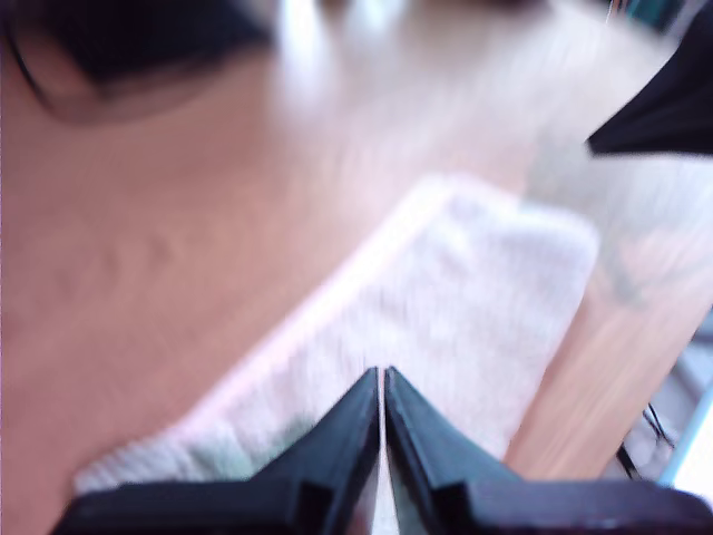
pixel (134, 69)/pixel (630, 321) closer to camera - Pixel (630, 321)
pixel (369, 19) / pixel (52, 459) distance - 51.9 cm
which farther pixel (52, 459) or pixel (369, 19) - Pixel (369, 19)
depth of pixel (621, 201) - 44.0 cm
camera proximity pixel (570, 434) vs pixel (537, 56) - Pixel (570, 434)
